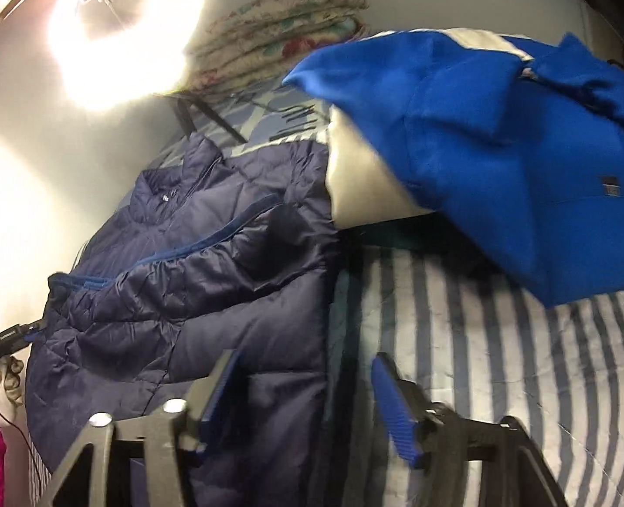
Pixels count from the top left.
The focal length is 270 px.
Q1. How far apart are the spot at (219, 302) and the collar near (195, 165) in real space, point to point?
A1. 9.7 inches

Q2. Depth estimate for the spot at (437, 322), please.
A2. 5.2 inches

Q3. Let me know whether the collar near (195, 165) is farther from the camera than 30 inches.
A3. No

